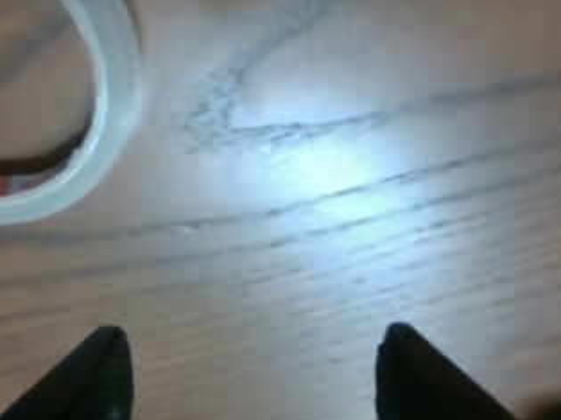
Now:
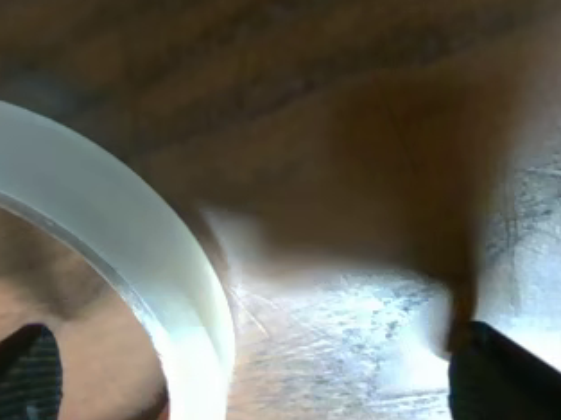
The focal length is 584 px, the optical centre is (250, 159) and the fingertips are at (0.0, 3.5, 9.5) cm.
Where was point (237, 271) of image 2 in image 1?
[148, 33]
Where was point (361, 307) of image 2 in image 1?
[221, 59]
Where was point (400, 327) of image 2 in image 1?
[245, 75]
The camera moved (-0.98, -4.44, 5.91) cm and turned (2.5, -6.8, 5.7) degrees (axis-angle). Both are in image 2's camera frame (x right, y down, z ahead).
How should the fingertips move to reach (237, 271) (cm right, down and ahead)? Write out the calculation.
In image 1: (148, 33)
Lens distortion: small
Without the rotation = (148, 33) rotated by (-2.5, 6.8, -5.7) degrees = (208, 68)
Shift in y = 68 − 271 = -203 px
Pixels from centre = 68 − 159 = -91 px
Depth = (focal length × move down − pixels from centre × move ahead) ÷ shift = (584 × (-4.44) − (-91) × 5.91) ÷ (-203) = (-2592.96 − (-537.81)) ÷ (-203) = -2055.15 ÷ (-203) = 10.1 cm
Right of the camera = (x − centre x) × depth ÷ focal length = (237 − 250) × 10.1 ÷ 584 = -0.2 cm
Down from the camera = (y − centre y) × depth ÷ focal length = (271 − 159) × 10.1 ÷ 584 = 1.9 cm
Offset = (right, down, depth) − fingertips = (-0.2, 1.9, 10.1) − (0.0, 3.5, 9.5) = (-0.2, -1.6, 0.6) cm
Between the fingers? maybe
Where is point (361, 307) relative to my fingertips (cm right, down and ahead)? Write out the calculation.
In image 1: (221, 59)
Lens distortion: small
Without the rotation = (221, 59) rotated by (-2.5, 6.8, -5.7) degrees = (282, 85)
Shift in y = 85 − 307 = -222 px
Pixels from centre = 85 − 159 = -74 px
Depth = (focal length × move down − pixels from centre × move ahead) ÷ shift = (584 × (-4.44) − (-74) × 5.91) ÷ (-222) = (-2592.96 − (-437.34)) ÷ (-222) = -2155.62 ÷ (-222) = 9.7 cm
Right of the camera = (x − centre x) × depth ÷ focal length = (361 − 250) × 9.7 ÷ 584 = 1.8 cm
Down from the camera = (y − centre y) × depth ÷ focal length = (307 − 159) × 9.7 ÷ 584 = 2.5 cm
Offset = (right, down, depth) − fingertips = (1.8, 2.5, 9.7) − (0.0, 3.5, 9.5) = (1.8, -1.0, 0.2) cm
Between the fingers? maybe
